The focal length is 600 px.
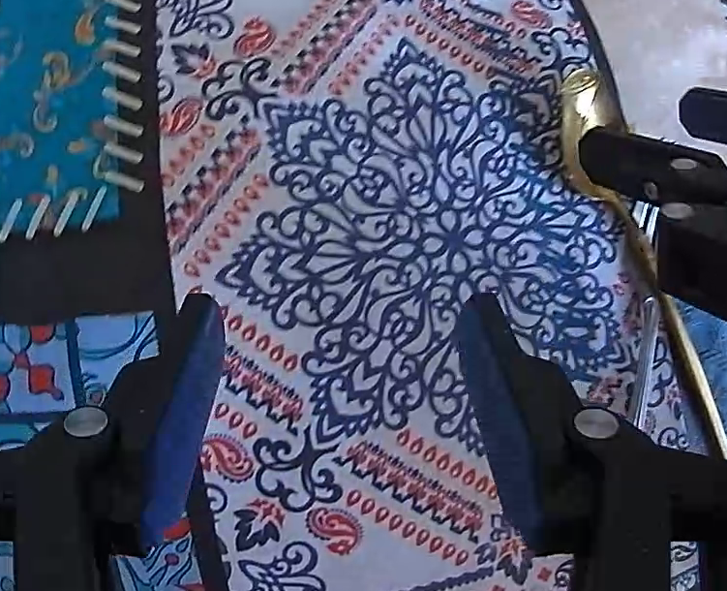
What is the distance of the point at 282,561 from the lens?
6.58 inches

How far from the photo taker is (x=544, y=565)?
180 mm

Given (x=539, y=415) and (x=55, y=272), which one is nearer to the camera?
(x=539, y=415)

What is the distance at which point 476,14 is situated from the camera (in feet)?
0.674

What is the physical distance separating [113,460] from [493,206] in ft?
0.492

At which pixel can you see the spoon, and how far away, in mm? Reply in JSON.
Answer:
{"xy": [580, 108], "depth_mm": 195}

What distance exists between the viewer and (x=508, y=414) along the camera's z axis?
9.2 centimetres

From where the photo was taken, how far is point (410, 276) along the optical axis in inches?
7.32

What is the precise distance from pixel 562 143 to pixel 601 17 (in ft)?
0.223

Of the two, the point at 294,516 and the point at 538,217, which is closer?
the point at 294,516

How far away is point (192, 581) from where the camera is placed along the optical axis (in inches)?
6.36

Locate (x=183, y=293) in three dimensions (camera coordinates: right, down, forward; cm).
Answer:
(-5.4, 0.1, 17.4)

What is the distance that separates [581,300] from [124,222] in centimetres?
15.1

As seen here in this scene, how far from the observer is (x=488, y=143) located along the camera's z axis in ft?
0.648

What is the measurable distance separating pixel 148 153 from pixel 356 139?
0.224ft

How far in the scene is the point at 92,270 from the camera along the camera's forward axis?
0.169 metres

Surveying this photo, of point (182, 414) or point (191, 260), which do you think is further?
point (191, 260)

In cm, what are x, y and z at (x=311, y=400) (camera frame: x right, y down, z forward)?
(-1.5, 3.2, 17.6)
